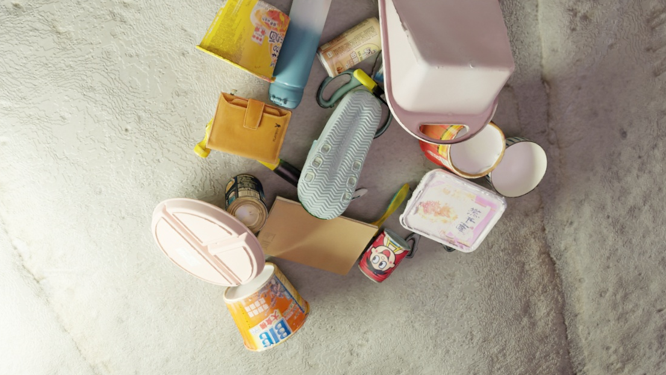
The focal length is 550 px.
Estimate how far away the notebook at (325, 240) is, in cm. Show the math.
Edges: (264, 223), (362, 252)
Physical size across the line of sight: about 20.0 cm
Size in the image = sqrt((362 - 264)^2 + (252 - 223)^2) = 102 px
Distance = focal length * physical size / size in the image = 550 * 20.0 / 102 = 107.8 cm
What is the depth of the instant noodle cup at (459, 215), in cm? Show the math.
Edges: (412, 193), (492, 228)
Physical size across the line of sight: about 16.9 cm
Size in the image = sqrt((492 - 412)^2 + (228 - 193)^2) = 87 px
Distance = focal length * physical size / size in the image = 550 * 16.9 / 87 = 106.8 cm
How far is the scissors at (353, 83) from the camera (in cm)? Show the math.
Edges: (378, 53), (378, 137)
Physical size across the line of sight: about 15.4 cm
Size in the image = 137 - 53 = 84 px
Distance = focal length * physical size / size in the image = 550 * 15.4 / 84 = 100.8 cm
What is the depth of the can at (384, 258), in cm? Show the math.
Edges: (399, 236), (367, 276)
Physical size across the line of sight: about 10.5 cm
Size in the image = sqrt((399 - 367)^2 + (276 - 236)^2) = 51 px
Distance = focal length * physical size / size in the image = 550 * 10.5 / 51 = 113.2 cm
